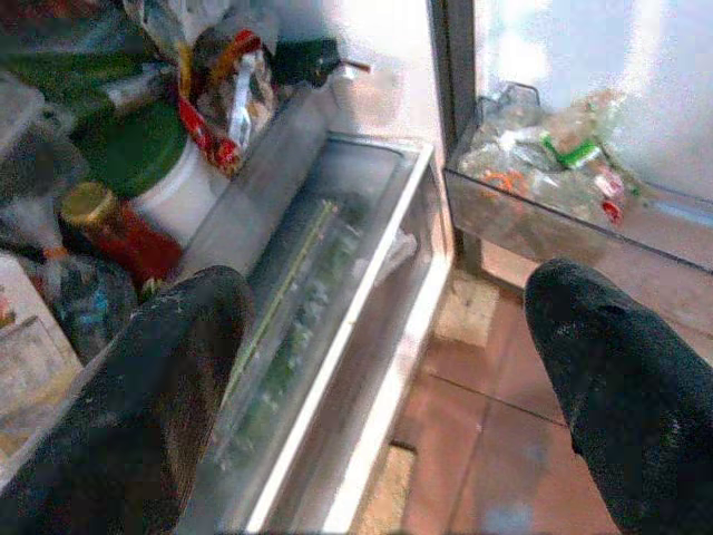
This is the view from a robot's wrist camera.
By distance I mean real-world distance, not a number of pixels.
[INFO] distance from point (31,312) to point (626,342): 13.7 in
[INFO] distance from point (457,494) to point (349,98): 23.9 in
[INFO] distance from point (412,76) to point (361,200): 6.0 in
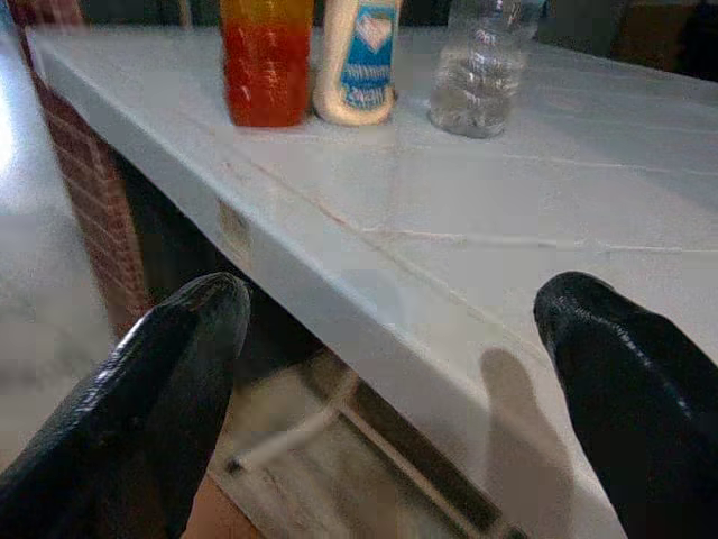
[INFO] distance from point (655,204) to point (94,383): 12.3 in
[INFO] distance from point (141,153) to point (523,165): 10.3 in
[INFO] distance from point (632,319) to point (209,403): 2.9 in
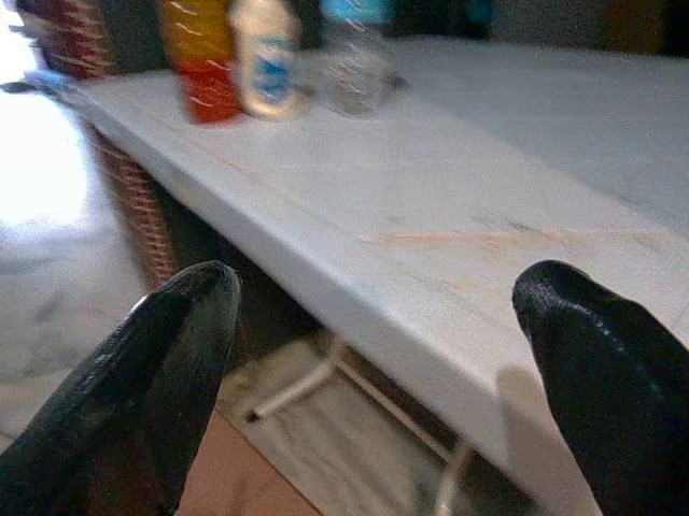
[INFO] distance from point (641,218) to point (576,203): 1.4 in
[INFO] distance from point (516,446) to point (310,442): 33.0 in
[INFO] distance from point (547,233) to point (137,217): 29.0 in
